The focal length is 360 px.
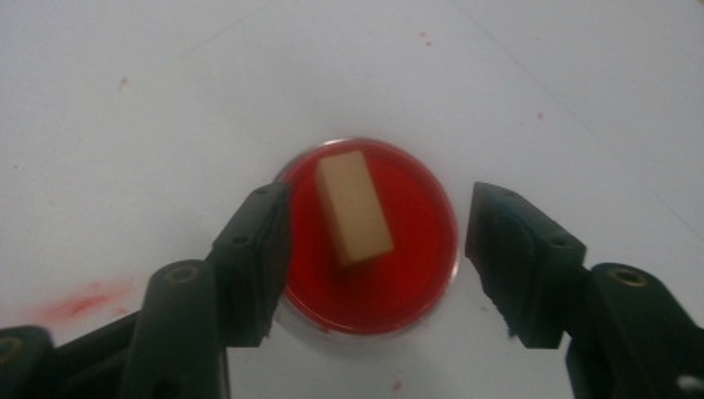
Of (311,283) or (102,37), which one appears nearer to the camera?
(311,283)

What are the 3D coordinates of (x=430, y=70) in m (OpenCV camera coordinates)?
(0.041, -0.066, 0.183)

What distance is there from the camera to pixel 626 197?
0.187 metres

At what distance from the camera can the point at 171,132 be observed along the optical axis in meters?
0.149

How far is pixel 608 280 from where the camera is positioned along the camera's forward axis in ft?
0.222

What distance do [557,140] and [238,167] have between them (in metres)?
0.160

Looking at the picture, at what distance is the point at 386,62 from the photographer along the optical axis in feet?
0.588

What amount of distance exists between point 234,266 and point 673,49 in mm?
291

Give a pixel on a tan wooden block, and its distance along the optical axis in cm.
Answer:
[352,205], 11.6 cm

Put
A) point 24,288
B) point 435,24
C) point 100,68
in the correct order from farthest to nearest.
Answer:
point 435,24
point 100,68
point 24,288

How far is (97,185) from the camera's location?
0.138 metres

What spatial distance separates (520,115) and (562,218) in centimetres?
5.6

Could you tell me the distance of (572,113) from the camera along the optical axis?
19.4 cm

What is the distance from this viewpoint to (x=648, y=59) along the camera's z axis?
21.7cm

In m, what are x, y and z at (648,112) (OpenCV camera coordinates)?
(0.171, -0.051, 0.206)

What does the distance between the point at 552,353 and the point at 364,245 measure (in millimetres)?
108

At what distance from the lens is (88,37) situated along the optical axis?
152 mm

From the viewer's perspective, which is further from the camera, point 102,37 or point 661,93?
point 661,93
